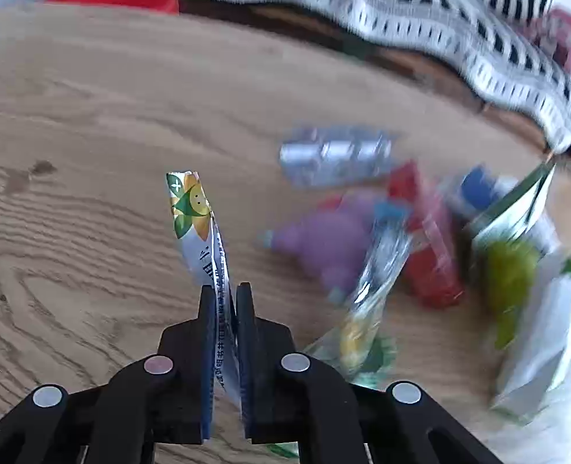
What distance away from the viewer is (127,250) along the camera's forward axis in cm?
19.0

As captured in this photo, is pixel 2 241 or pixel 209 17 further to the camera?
pixel 209 17

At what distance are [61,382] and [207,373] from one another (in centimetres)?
11.9

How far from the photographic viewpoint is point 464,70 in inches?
32.86

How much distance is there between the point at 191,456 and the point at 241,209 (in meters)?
0.152

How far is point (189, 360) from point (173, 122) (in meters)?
0.220

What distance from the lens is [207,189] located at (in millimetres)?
230

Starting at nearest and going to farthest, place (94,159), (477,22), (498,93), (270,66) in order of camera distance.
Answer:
(94,159)
(270,66)
(477,22)
(498,93)

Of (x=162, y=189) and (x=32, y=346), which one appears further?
(x=162, y=189)

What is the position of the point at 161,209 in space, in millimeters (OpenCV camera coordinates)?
(-77, -13, 212)

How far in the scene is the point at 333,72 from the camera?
366 mm

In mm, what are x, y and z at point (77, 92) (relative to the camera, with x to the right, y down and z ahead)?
(-172, -117, 246)

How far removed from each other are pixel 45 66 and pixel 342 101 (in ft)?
0.970

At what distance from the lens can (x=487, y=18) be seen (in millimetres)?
837

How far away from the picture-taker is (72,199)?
195mm

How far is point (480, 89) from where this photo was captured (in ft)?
2.820

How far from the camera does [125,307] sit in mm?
173
